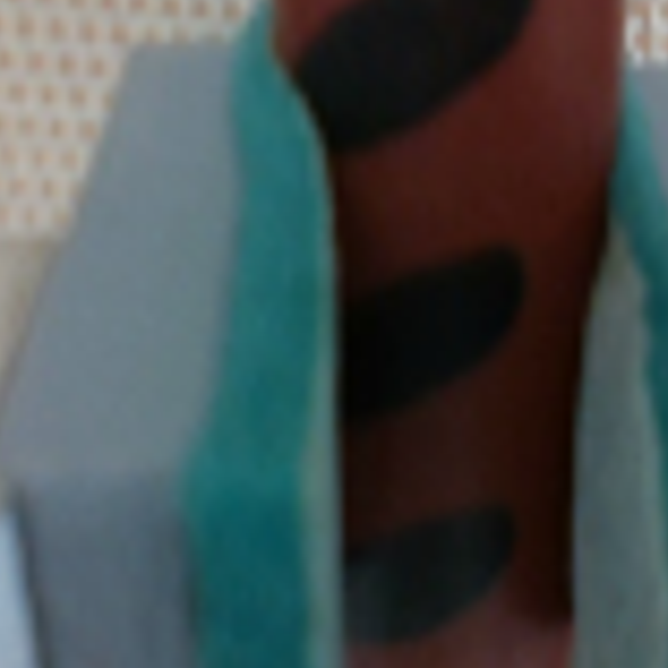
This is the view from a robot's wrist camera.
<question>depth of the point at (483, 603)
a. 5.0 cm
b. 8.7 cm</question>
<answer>b.</answer>
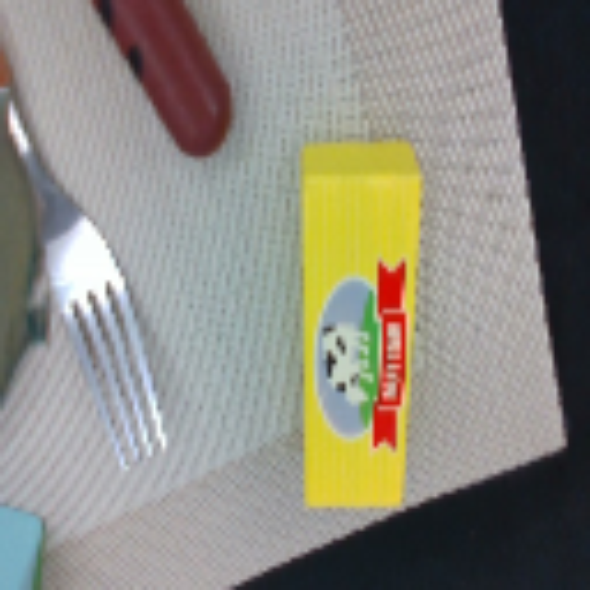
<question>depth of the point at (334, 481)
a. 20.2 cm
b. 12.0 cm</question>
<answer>a.</answer>
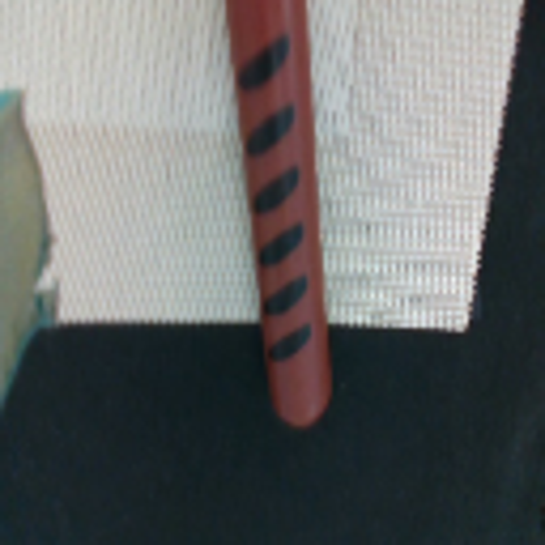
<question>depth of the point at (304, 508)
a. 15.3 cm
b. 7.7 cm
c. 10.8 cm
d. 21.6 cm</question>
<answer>a.</answer>
